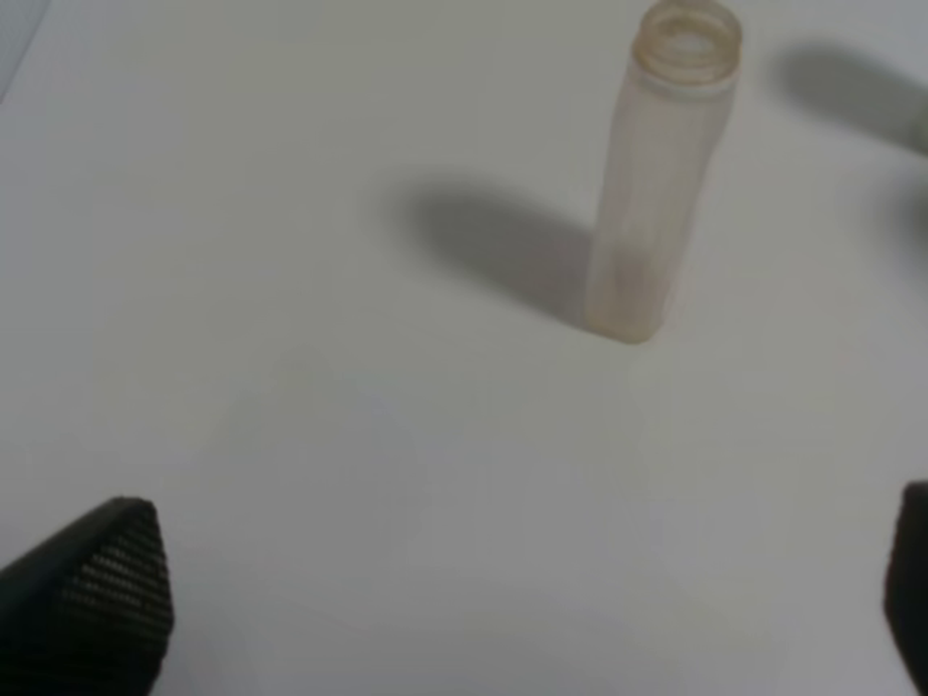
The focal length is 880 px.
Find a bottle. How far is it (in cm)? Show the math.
Location: (677, 90)
Opposite edges: (608, 154), (700, 180)
Span in the image = sqrt((700 - 608)^2 + (180 - 154)^2) = 96 px
Real span ≈ 3.8 cm
Depth = focal length * real span / span in the image = 880 * 3.8 / 96 = 34.8 cm
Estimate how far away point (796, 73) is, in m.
0.562
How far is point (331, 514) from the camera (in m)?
0.371
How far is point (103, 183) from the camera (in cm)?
49.6
